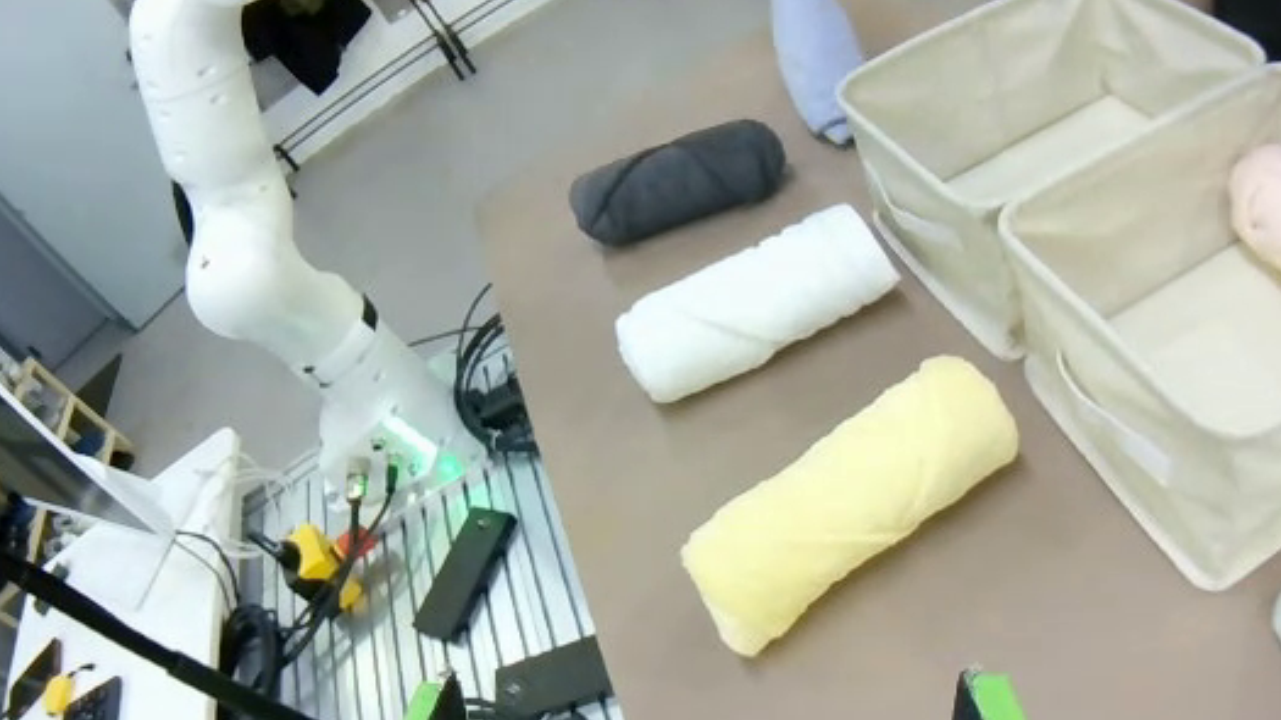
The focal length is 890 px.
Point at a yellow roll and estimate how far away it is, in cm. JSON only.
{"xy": [938, 430], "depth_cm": 51.4}
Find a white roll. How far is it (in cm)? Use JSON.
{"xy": [716, 325], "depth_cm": 65.9}
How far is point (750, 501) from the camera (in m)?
0.543
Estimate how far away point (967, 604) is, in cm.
51.7
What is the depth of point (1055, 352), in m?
0.496
